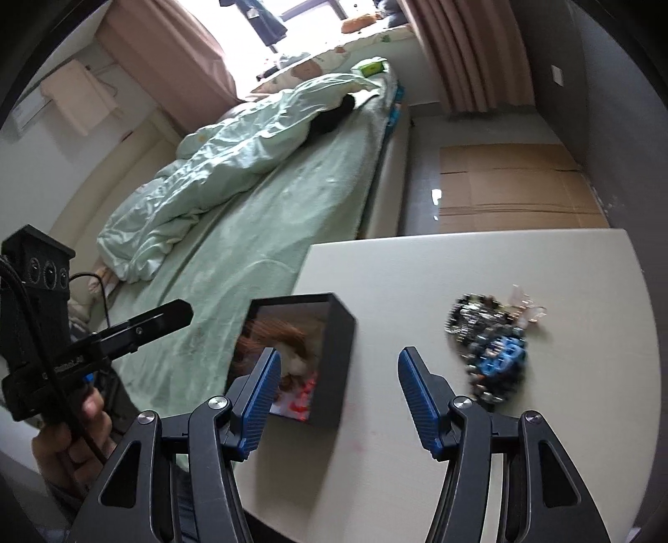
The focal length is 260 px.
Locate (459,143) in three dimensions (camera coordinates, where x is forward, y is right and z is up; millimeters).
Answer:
(1027, 601, 708)

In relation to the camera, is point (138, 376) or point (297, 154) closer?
point (138, 376)

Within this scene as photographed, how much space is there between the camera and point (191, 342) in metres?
0.38

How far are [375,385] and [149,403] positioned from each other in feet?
1.44

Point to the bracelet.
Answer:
(487, 339)

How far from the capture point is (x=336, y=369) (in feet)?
0.70

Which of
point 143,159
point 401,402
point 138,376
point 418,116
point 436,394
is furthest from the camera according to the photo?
point 143,159

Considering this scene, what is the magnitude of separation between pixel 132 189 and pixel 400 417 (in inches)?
90.89

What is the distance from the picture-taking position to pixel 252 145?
2.028 ft

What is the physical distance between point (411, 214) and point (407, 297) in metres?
0.76

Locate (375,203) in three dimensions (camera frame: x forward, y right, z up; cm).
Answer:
(62.8, 9.5, 21.3)

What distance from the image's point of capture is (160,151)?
1.63m

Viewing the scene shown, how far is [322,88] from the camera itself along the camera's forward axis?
1.859 ft

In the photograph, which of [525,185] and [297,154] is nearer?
[297,154]

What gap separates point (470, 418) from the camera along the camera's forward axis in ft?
0.21

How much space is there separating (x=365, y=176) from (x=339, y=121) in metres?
0.23

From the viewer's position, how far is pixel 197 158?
0.93 metres

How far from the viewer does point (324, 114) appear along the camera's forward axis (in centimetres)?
58.5
